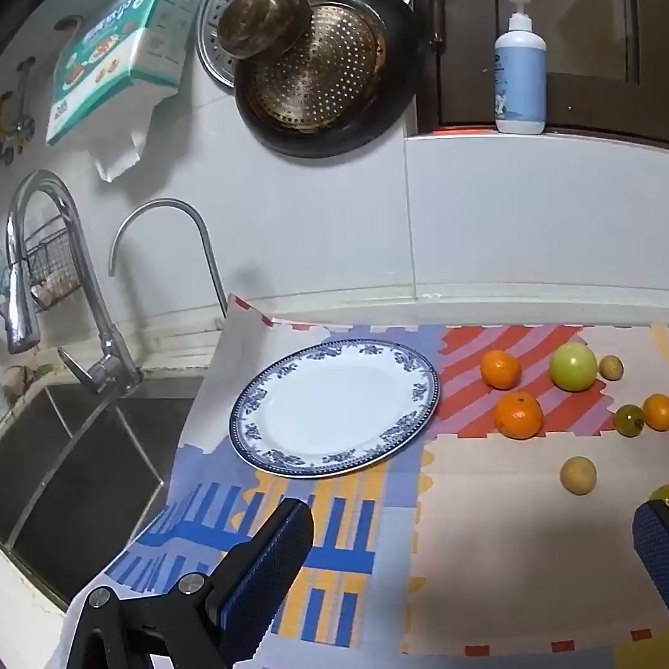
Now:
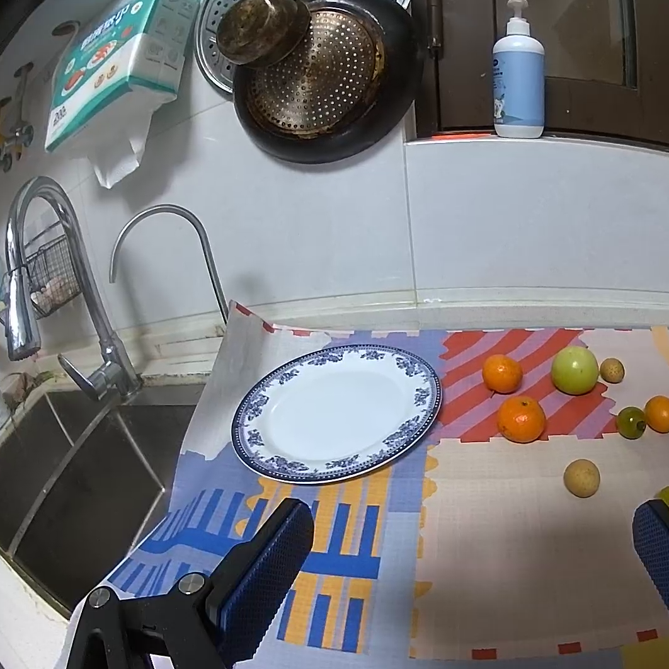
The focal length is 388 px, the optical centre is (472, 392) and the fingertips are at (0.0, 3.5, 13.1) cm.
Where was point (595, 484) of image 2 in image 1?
[592, 482]
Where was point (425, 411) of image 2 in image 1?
[422, 406]
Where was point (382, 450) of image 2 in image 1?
[379, 445]
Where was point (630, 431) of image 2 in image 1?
[628, 428]
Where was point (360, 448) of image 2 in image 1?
[357, 443]
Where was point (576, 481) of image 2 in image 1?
[573, 478]
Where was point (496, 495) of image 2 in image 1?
[491, 491]
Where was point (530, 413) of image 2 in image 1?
[527, 409]
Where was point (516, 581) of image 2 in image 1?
[511, 577]
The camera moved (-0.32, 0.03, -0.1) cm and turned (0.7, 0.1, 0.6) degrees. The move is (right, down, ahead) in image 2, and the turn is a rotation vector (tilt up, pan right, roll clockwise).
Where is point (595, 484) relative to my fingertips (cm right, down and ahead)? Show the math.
In image 1: (592, 482)
Lens distortion: small
With the camera's turn undone = (592, 482) rotated by (-0.7, -0.1, -0.6) degrees = (593, 486)
Disparity in x = 593 − 595 = -2 px, too small to triangulate
Depth ≈ 27.8 cm
Right of the camera ≈ 9.3 cm
Down from the camera ≈ 7.0 cm
From the fingertips = (right, down, depth) − fingertips = (9.3, 7.0, 27.8) − (0.0, 3.5, 13.1) = (9.3, 3.5, 14.7) cm
Is that point where the fingertips would close? no
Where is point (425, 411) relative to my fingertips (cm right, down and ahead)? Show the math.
In image 1: (422, 406)
Lens distortion: small
With the camera's turn undone = (422, 406) rotated by (-0.7, -0.1, -0.6) degrees = (421, 411)
Disparity in x = 421 − 425 = -4 px, too small to triangulate
Depth ≈ 35.6 cm
Right of the camera = (x − centre x) × depth ÷ focal length = (425 − 472) × 35.6 ÷ 388 = -4.3 cm
Down from the camera = (y − centre y) × depth ÷ focal length = (411 − 392) × 35.6 ÷ 388 = 1.7 cm
From the fingertips = (right, down, depth) − fingertips = (-4.3, 1.7, 35.6) − (0.0, 3.5, 13.1) = (-4.3, -1.8, 22.5) cm
Is that point where the fingertips would close? no
